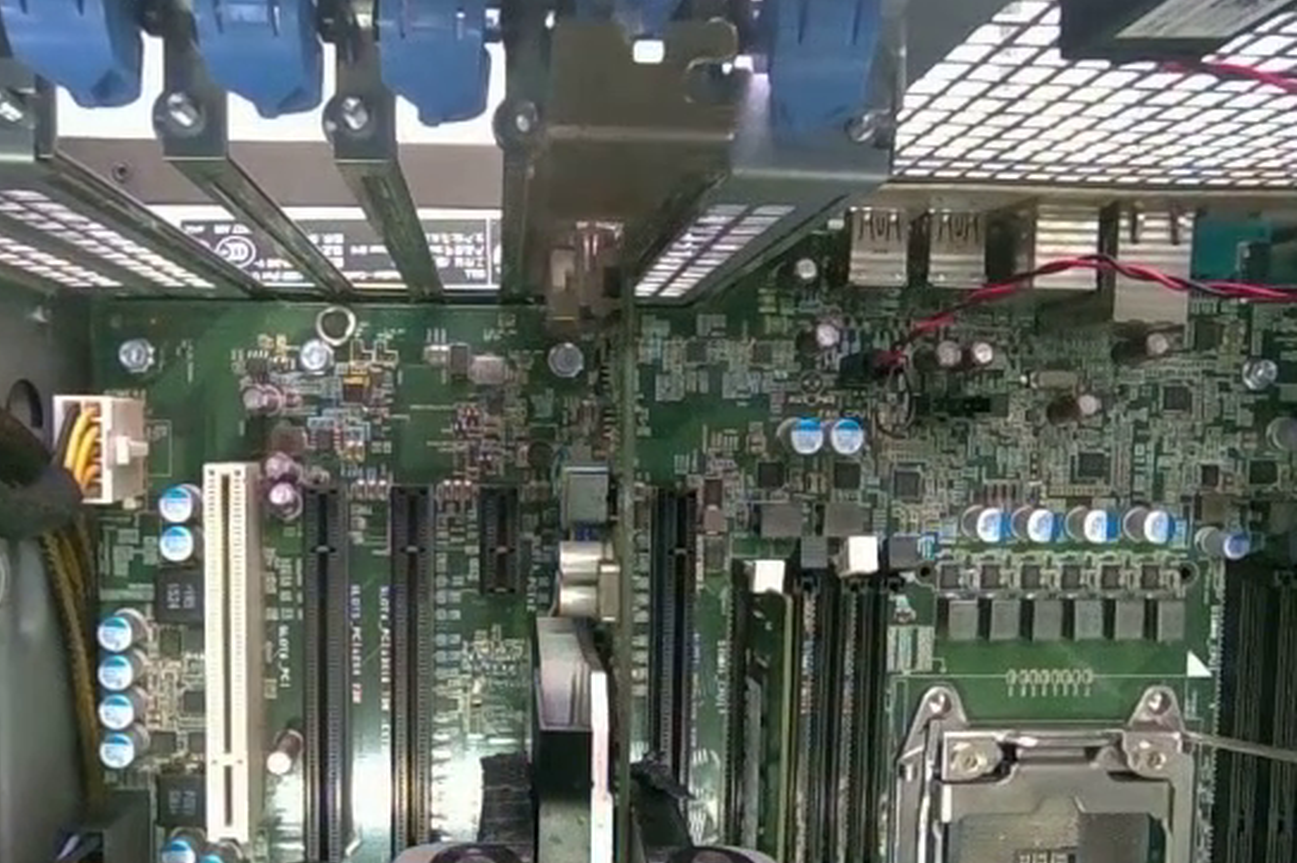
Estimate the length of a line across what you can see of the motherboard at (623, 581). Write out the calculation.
Real span ≈ 27.3 cm
Edges: (100, 542), (1222, 627)
Span in pixels = sqrt((1222 - 100)^2 + (627 - 542)^2) = 1125 px
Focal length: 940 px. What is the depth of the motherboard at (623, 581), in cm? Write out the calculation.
Depth = focal length * real span / span in pixels = 940 * 27.3 / 1125 = 22.8 cm
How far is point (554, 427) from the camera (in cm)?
22.2
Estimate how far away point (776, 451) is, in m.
0.22
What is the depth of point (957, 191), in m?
0.19
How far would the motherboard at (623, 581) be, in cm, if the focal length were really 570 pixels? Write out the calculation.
Depth = focal length * real span / span in pixels = 570 * 27.3 / 1125 = 13.8 cm
